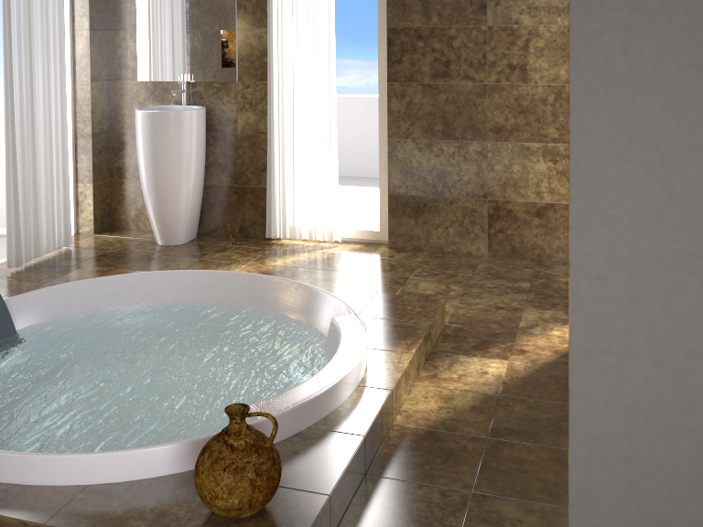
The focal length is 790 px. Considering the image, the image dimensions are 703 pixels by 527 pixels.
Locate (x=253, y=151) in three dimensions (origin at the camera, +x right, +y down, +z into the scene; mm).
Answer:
(-666, -743, 5329)

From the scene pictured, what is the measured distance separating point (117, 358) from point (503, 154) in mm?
2567

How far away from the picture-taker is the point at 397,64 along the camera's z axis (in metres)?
4.86

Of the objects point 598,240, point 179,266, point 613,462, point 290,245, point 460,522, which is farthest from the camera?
point 290,245

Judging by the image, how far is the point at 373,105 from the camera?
763 cm

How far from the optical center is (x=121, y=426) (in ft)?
9.39

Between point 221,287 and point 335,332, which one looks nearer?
point 335,332

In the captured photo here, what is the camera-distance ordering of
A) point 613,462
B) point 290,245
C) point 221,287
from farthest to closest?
point 290,245, point 221,287, point 613,462

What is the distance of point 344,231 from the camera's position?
17.7ft

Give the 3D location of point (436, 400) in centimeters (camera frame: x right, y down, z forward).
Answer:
(32, 50, 320)

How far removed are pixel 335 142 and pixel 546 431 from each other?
2.65m

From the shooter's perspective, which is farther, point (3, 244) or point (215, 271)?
point (3, 244)

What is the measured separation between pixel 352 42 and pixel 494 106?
1540cm

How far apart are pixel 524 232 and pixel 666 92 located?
4.03 meters

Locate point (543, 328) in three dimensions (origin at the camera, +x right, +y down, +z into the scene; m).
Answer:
(0.89, 0.29, 3.88)

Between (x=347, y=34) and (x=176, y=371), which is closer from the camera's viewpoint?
(x=176, y=371)

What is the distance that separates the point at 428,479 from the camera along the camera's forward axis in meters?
2.69

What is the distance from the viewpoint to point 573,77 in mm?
981

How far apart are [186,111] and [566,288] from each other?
8.33 feet

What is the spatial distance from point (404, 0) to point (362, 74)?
15.3 metres

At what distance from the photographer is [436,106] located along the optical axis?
4.87 m

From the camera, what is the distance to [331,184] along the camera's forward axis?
516 centimetres

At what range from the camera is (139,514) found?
2.32 meters
